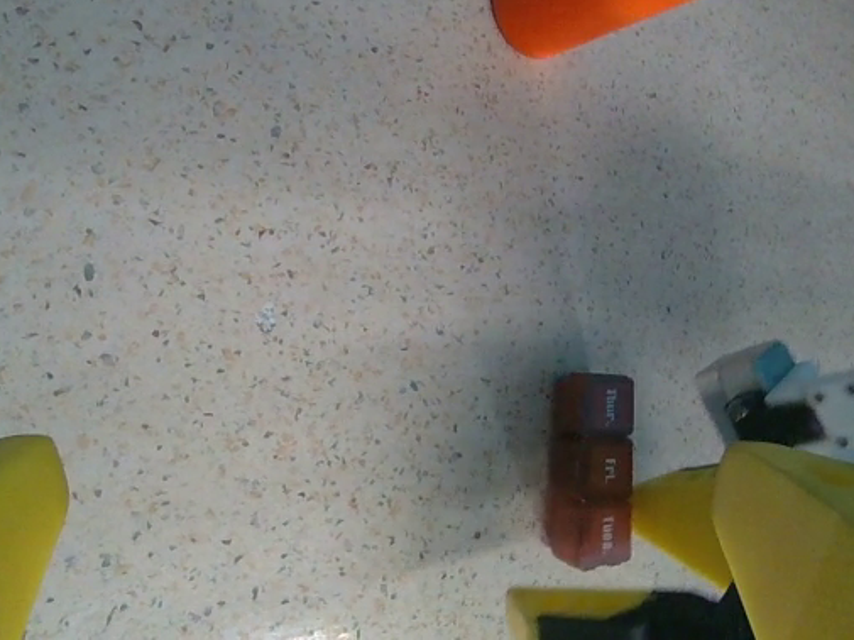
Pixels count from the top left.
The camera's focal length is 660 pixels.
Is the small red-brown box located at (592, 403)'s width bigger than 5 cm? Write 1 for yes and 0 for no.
0
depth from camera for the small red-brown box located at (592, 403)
From where the picture was taken, the small red-brown box located at (592, 403) is about 29.8 cm away.
